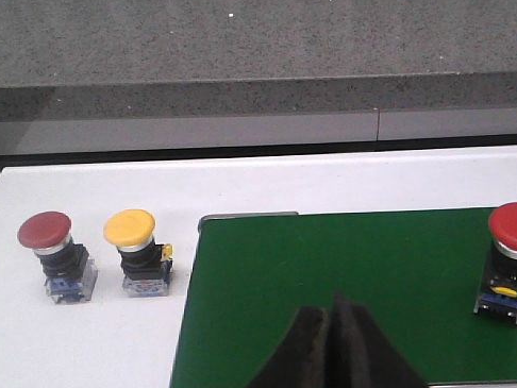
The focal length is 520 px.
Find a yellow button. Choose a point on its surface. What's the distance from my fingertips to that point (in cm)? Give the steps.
Where the fingertips would meet: pixel (327, 371), depth ≈ 11.6 cm
Yellow button: pixel (129, 228), depth ≈ 40.1 cm
Ahead = object depth - fingertip depth = 40.1 - 11.6 = 28.5 cm
Right of the fingertips ≈ -15.2 cm
Down from the fingertips ≈ -2.8 cm
Distance = √(ahead² + right² + down²) = √(28.5² + (-15.2)² + (-2.8)²) = 32.4 cm
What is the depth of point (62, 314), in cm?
43.4
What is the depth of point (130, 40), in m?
0.578
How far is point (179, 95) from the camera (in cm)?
52.5
